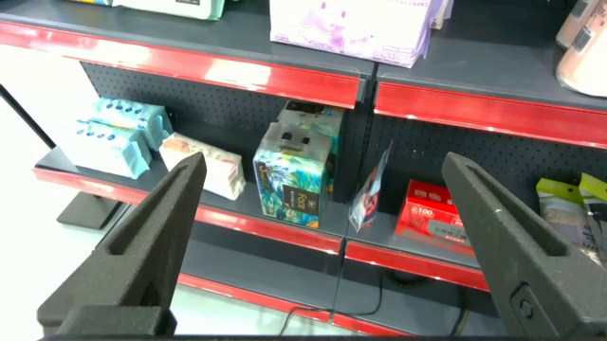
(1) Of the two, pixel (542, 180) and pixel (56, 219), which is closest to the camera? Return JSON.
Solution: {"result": "pixel (542, 180)"}
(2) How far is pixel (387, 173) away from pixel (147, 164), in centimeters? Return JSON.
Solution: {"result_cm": 61.6}
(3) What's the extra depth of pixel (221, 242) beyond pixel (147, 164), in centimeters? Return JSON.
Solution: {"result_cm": 30.9}
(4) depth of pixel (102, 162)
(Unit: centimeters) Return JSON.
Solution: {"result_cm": 77.3}
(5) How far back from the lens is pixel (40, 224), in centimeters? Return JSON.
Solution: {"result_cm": 134.3}
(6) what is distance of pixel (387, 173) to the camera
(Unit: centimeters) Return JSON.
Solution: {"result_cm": 79.1}
